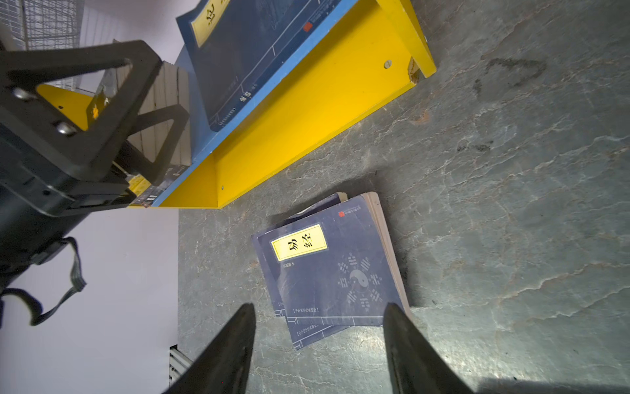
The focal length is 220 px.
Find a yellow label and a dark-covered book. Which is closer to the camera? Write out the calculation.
Yellow label: pixel (307, 241), depth ≈ 30.5 cm
Dark-covered book: pixel (340, 279), depth ≈ 27.7 cm
Depths: 27.7 < 30.5
Closer: dark-covered book
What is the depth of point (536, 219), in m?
0.182
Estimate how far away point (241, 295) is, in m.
0.462
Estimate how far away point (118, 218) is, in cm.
66.1
